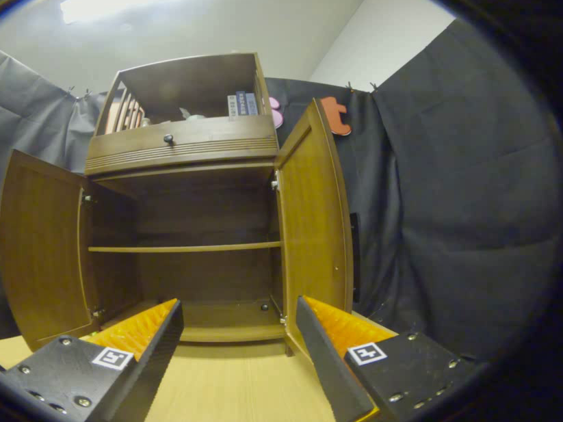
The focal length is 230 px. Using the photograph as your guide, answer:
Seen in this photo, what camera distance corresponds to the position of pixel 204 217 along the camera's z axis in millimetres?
802

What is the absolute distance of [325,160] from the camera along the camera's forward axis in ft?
0.936

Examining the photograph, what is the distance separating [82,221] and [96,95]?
1.148m

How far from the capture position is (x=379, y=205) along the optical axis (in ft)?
3.611

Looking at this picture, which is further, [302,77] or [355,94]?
[302,77]

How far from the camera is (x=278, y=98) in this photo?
1.111 m

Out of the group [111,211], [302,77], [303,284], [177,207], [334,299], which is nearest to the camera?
[334,299]

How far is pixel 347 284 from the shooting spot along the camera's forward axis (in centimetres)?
23.7

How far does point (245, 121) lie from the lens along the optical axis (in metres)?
0.580

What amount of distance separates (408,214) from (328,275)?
99.9 cm

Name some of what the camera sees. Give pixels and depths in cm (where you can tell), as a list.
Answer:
- wooden shoe cabinet (181,145): 52.3 cm
- inner shelf (185,249)

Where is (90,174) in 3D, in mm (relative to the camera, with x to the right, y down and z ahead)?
(-538, -126, 443)

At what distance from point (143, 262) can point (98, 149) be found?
528 mm

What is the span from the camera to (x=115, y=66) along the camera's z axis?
1193mm

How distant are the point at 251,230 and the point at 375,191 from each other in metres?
0.710

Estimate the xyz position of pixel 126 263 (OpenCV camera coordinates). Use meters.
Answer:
(-0.540, 0.220, 0.616)

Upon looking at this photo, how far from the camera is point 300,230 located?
40.8cm

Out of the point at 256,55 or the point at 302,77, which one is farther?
the point at 302,77
